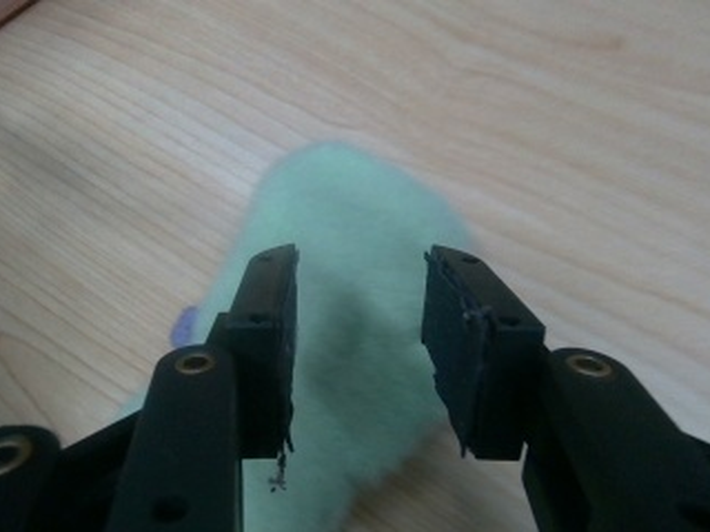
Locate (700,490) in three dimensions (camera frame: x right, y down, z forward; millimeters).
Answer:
(34, 22, 50)

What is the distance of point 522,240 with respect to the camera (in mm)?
161

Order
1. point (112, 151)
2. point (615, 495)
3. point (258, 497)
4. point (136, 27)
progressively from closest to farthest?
1. point (615, 495)
2. point (258, 497)
3. point (112, 151)
4. point (136, 27)

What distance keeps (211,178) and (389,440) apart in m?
0.105

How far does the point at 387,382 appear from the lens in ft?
0.413

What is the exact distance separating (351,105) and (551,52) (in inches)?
3.30

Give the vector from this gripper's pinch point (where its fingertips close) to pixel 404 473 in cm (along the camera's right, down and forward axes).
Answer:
(1.4, 4.9, 1.7)

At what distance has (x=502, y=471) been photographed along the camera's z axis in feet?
0.429

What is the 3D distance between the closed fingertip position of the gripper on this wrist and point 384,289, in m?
0.022

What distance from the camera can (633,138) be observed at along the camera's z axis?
0.180 m

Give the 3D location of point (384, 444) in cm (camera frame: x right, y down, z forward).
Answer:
(0.8, 4.8, 13.2)

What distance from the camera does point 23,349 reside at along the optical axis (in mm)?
140

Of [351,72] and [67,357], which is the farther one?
[351,72]

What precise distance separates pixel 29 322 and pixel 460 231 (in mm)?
141

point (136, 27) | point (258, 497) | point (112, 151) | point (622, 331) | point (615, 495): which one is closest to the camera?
point (615, 495)

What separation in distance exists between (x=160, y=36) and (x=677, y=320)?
217mm

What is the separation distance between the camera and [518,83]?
19.0 cm

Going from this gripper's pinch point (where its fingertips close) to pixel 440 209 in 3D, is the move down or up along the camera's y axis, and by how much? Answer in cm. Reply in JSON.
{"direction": "up", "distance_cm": 2.5}

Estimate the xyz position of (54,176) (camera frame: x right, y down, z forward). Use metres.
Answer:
(-0.110, -0.033, 0.167)

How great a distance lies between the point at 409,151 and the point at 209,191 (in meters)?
0.072

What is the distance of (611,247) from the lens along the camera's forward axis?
0.526 feet

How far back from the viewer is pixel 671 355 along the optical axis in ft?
0.477

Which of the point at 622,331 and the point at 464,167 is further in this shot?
the point at 464,167

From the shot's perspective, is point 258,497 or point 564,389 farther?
point 258,497

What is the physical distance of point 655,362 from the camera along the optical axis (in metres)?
0.144

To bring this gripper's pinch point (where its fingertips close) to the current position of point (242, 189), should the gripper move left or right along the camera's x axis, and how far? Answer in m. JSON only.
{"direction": "left", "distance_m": 0.039}

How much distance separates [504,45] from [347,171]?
0.089 metres
